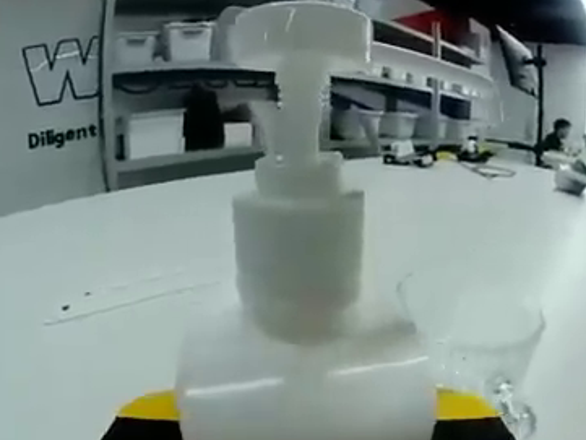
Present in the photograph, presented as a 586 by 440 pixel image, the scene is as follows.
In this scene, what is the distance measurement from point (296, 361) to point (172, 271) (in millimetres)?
333

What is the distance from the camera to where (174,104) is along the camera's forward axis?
260.1cm

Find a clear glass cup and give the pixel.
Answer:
[474,346]

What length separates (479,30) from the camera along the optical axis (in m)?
3.878

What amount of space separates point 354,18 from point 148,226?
545 millimetres

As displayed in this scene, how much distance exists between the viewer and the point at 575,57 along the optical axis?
3371 mm

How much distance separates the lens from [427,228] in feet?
1.672

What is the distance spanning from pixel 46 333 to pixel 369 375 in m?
0.311

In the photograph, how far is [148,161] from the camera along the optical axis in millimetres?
2086

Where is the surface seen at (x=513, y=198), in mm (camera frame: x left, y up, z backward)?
(-536, 59, -714)

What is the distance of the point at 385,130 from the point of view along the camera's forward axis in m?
3.163

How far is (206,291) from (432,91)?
12.013ft

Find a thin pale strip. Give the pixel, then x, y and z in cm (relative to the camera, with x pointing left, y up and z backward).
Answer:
[130, 296], at (16.9, -7.7, -32.2)

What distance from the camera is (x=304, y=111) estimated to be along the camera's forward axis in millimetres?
82

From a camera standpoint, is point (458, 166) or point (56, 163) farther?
point (56, 163)

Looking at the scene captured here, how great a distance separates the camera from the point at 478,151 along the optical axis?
125.1 centimetres

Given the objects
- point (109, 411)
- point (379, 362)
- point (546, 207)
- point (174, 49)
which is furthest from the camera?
point (174, 49)

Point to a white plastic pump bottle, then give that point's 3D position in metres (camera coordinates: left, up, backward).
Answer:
(305, 419), at (-0.003, -0.047, -0.072)

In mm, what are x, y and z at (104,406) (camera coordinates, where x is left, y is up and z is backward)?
(127, -121, -178)

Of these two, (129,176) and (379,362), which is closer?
(379,362)
